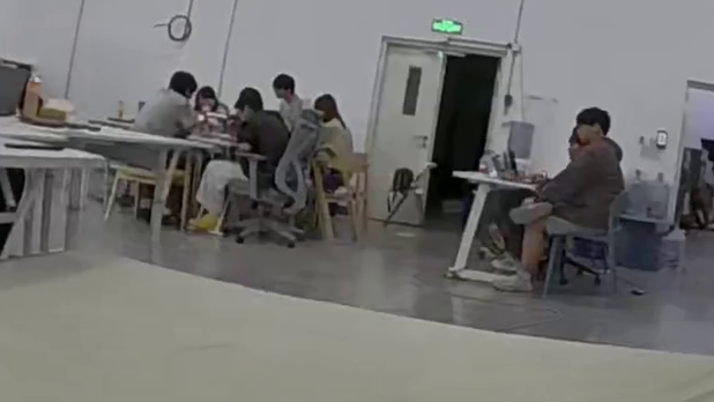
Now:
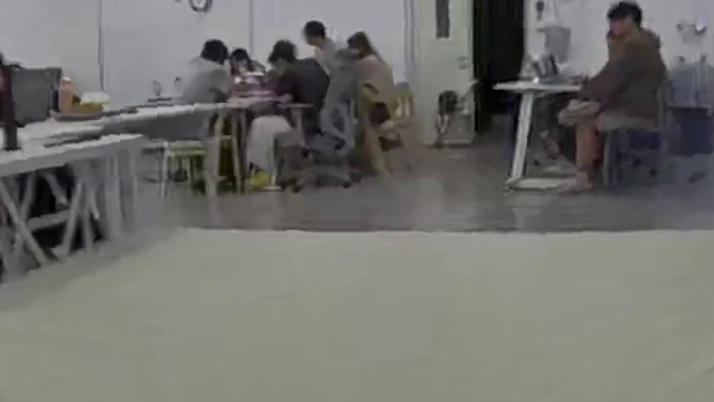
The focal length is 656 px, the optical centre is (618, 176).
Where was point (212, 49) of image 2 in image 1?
[180, 81]
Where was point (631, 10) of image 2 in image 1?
[599, 118]
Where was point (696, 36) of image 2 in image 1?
[656, 151]
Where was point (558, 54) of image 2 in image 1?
[519, 151]
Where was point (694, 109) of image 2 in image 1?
[645, 223]
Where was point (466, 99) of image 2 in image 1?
[421, 180]
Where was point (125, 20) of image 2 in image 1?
[102, 33]
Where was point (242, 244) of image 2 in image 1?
[183, 283]
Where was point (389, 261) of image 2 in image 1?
[326, 333]
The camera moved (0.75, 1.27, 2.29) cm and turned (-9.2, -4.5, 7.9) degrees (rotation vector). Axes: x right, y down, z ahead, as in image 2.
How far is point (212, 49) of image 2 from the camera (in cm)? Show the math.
Match in image 1: (180, 81)
Lens distortion: too large to triangulate
Depth ≈ 456.6 cm
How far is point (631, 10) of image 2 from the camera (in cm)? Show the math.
Match in image 1: (599, 118)
Lens distortion: small
Without the rotation = (599, 118) rotated by (9.2, 4.5, -7.9) degrees = (635, 9)
Parallax in x = 635 - 631 = 4 px, too small to triangulate
Depth ≈ 433.7 cm
